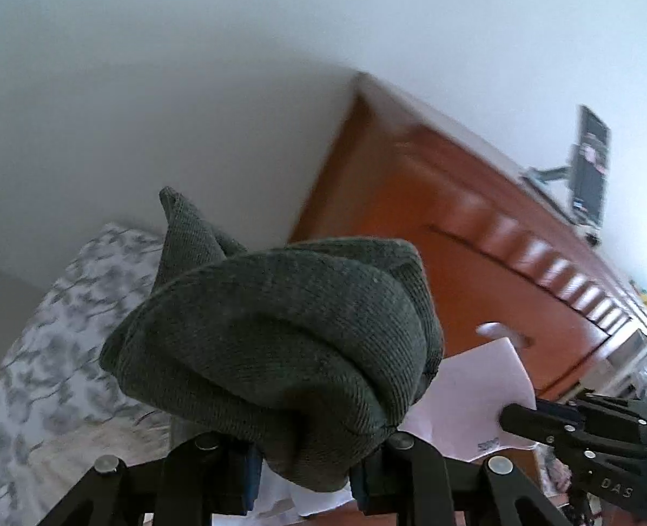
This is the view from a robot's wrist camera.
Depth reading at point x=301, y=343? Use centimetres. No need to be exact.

~7cm.

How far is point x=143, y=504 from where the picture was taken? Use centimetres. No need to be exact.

~6cm.

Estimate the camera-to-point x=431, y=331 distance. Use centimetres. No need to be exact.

~8cm.

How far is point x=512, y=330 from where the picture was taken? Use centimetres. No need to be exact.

~35cm.

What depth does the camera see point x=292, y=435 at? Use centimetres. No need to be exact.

~8cm.

